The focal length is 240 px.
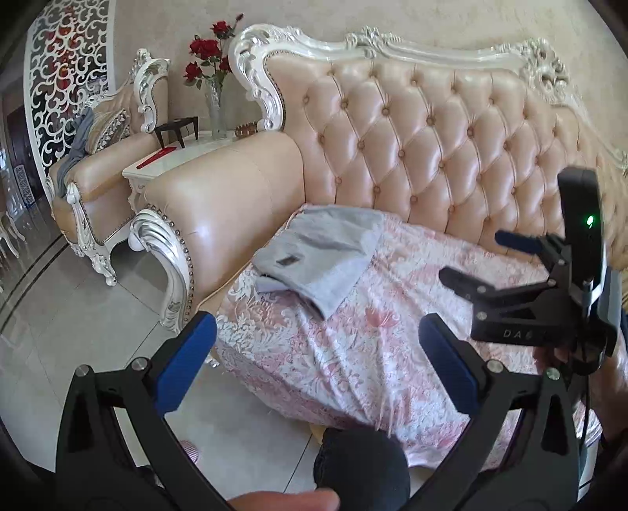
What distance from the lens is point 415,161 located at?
673 millimetres

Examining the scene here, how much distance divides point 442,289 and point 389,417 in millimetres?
312

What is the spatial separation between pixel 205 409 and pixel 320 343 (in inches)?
22.56

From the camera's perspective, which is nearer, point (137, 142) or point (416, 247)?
point (416, 247)

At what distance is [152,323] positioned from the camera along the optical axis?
79.0 centimetres

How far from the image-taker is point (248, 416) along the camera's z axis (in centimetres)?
59.5

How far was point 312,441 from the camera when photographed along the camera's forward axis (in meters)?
0.550

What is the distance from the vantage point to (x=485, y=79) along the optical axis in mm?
504

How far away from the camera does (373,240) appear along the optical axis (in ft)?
1.833

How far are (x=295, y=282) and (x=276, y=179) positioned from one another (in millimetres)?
362

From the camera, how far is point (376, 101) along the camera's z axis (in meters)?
0.638

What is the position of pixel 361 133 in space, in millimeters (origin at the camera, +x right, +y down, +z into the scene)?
(145, -362, 695)

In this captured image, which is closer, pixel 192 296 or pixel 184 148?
pixel 192 296

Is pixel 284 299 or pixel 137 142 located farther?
pixel 137 142

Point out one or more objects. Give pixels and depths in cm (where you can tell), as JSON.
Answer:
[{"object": "small black stand", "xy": [174, 130], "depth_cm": 95.6}, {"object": "dark-clad knee", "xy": [361, 456]}, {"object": "white scrollwork screen", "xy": [66, 66]}, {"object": "tufted pink sofa", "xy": [431, 137], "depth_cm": 62.2}, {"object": "white side table", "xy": [172, 157], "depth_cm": 85.9}, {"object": "grey cloth", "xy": [77, 145]}]

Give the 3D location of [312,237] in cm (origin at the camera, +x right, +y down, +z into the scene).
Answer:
(-0.7, -2.3, 53.9)

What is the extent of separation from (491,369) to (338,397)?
298mm

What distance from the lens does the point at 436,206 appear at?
712 mm
